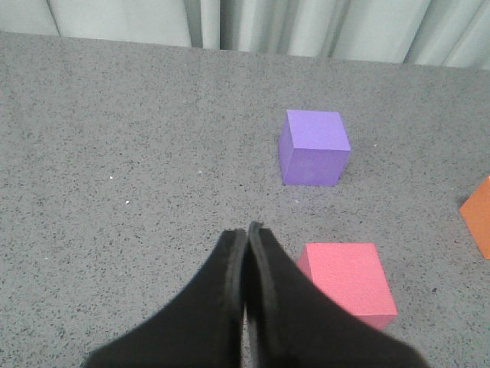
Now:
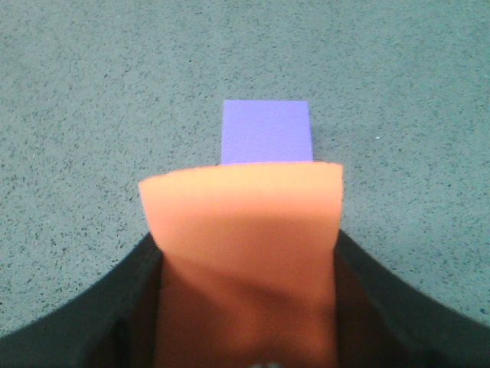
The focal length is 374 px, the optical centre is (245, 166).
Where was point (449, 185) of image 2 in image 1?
[425, 172]
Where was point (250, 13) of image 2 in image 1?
[277, 67]
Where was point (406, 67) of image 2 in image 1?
[386, 104]
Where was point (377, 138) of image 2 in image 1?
[375, 145]
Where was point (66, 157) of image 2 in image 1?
[167, 150]
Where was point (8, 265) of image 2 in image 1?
[140, 214]
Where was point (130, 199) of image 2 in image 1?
[217, 176]
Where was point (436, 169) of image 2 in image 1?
[415, 163]
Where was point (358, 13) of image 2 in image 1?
[350, 71]
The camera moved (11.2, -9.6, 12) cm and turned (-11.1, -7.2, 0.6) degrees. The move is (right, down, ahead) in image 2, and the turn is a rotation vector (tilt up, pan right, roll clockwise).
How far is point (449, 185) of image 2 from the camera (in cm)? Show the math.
Same point in image 1: (425, 172)
Lens distortion: small
With the camera's turn undone = (425, 172) rotated by (11.1, 7.2, -0.6) degrees = (491, 94)
Disparity in y = 94 − 185 = -91 px
Pixels from centre = 94 − 166 = -72 px
Depth = (focal length × move down − pixels from centre × move ahead) / disparity = (374 × (-9.6) − (-72) × 12) / (-91) = (-3590.4 − (-864)) / (-91) = -2726.4 / (-91) = 30.0 cm
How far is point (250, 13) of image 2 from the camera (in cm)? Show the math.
Same point in image 1: (277, 67)
Lens distortion: small
With the camera's turn undone = (277, 67) rotated by (11.1, 7.2, -0.6) degrees = (328, -19)
Disparity in x = 328 − 250 = 78 px
Pixels from centre = 328 − 245 = 83 px
Depth = (focal length × move right − pixels from centre × move ahead) / disparity = (374 × 11.2 − 83 × 12) / 78 = (4188.8 − 996) / 78 = 3192.8 / 78 = 40.9 cm
